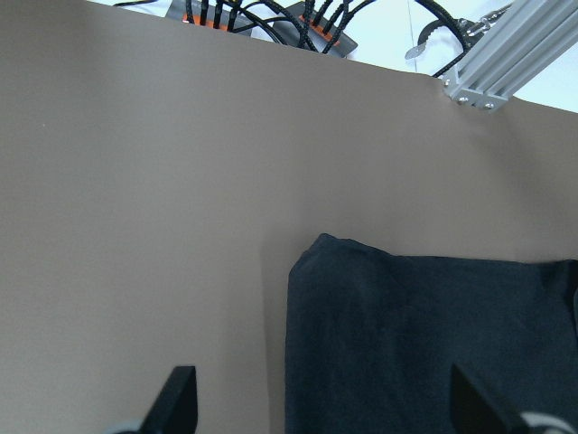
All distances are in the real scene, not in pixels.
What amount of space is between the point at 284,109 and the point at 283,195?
97mm

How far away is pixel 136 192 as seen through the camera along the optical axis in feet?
1.12

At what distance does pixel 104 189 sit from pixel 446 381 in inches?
12.42

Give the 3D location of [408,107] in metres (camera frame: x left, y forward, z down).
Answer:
(-0.133, 0.470, -0.124)

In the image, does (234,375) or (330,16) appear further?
(330,16)

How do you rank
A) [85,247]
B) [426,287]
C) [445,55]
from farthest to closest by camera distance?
1. [445,55]
2. [426,287]
3. [85,247]

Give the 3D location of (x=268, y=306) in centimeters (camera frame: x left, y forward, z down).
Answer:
(1.6, 33.1, 6.9)

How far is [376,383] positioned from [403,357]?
0.03 meters

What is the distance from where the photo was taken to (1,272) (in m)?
0.29

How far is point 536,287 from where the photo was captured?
0.41m

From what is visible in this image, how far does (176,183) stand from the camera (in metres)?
0.35

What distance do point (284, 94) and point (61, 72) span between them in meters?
0.20

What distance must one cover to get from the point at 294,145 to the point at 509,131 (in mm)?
276

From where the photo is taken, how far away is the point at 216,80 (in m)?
0.41

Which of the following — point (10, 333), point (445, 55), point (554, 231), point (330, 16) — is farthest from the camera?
point (445, 55)

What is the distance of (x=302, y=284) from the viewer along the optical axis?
338 mm

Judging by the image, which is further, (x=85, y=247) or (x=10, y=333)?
(x=85, y=247)

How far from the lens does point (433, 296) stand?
1.225ft

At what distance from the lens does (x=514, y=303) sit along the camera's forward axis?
15.43 inches

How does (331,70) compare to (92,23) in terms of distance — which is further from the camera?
(331,70)

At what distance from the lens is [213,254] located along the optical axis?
336 millimetres

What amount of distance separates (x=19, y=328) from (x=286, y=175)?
0.24 m

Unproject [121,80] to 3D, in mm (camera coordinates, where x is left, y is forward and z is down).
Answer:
(152, 380, -125)
